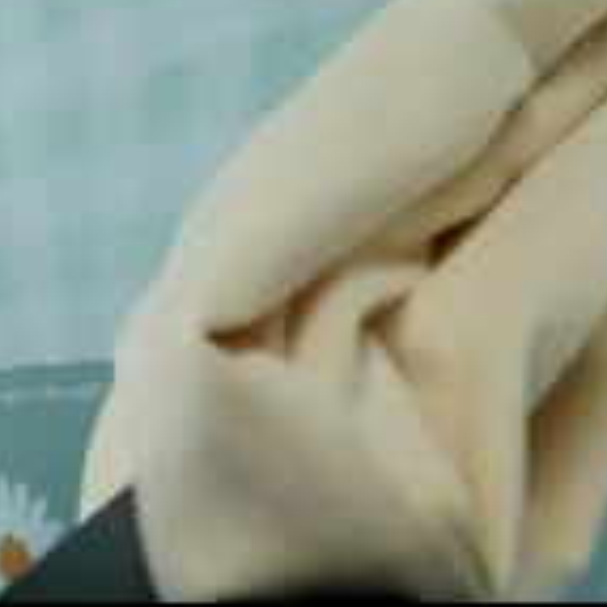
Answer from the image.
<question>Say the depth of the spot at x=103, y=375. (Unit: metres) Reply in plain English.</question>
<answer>Roughly 0.560 m.</answer>
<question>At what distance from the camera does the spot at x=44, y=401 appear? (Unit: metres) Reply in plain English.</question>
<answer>The spot at x=44, y=401 sits about 0.596 m away.</answer>
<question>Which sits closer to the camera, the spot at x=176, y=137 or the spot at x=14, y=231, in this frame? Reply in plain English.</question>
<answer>The spot at x=176, y=137, it seems.</answer>
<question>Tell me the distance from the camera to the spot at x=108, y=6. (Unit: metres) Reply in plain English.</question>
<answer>Its depth is about 0.538 m.</answer>
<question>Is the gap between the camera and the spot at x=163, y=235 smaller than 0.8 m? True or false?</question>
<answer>True.</answer>
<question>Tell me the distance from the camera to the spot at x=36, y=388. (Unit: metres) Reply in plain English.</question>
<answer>Looks like 0.599 m.</answer>
